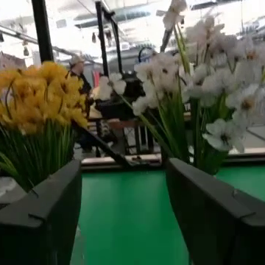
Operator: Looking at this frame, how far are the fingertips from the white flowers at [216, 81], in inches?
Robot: 7.9
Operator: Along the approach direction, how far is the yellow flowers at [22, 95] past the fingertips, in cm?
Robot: 18.1
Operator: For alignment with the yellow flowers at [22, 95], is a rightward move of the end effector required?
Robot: no
